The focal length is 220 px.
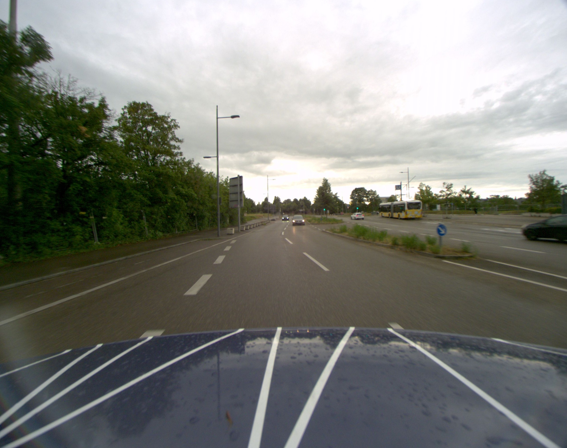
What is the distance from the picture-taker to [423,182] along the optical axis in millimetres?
40809

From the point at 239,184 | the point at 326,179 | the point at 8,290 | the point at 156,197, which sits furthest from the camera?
the point at 326,179

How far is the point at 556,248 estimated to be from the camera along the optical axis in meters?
10.0

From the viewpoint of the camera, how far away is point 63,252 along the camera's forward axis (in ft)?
29.7

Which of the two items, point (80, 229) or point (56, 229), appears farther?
point (80, 229)

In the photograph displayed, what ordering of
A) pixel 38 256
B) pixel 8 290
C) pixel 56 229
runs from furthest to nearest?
pixel 56 229 > pixel 38 256 > pixel 8 290

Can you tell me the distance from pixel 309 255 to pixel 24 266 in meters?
10.0

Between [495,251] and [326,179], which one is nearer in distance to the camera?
[495,251]

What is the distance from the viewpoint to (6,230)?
6.82 m

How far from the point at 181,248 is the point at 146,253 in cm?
216

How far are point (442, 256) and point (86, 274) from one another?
36.3 ft

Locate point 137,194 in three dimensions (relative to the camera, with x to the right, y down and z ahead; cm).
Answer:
(-941, -192, 1360)

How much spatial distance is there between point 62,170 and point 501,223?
35397 mm

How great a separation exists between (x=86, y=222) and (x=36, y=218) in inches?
61.9

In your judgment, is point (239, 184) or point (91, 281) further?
point (239, 184)

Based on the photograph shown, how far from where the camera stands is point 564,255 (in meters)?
8.44

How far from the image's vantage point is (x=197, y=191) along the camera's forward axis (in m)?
18.2

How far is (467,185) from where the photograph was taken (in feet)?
166

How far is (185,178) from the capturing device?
734 inches

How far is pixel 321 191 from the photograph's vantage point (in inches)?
1379

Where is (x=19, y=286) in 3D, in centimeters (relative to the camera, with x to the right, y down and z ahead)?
(-638, 152, 512)

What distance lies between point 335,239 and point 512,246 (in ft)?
27.4

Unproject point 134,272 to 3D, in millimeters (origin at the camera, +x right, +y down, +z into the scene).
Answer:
(-4679, 1517, 6676)
